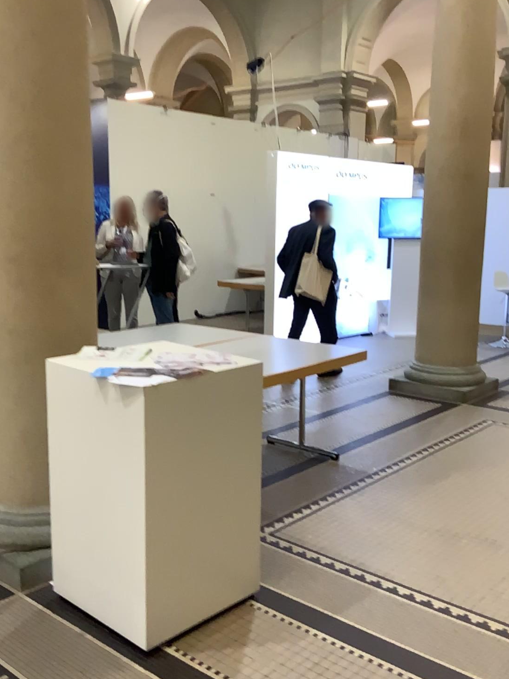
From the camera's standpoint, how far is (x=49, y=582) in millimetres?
3112

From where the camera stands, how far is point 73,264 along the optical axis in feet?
10.7

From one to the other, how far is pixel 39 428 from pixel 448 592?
1.89 metres

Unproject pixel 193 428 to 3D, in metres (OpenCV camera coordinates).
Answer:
(-0.22, 0.32, 2.69)

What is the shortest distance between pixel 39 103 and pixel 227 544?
1.93 meters

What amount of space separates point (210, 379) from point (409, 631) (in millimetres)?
1228

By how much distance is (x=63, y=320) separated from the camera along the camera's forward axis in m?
3.25

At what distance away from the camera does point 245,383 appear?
289cm

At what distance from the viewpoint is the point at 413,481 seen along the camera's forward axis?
4.40 meters

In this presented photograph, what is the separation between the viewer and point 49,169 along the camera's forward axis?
3090mm

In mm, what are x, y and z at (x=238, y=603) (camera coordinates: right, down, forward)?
(-65, 1063, 2992)

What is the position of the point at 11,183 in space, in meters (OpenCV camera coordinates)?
(-1.00, -0.64, 3.05)

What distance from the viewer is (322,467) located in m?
4.62

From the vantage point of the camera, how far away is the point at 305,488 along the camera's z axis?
429 centimetres

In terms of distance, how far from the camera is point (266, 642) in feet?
9.05

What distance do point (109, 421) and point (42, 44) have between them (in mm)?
1562
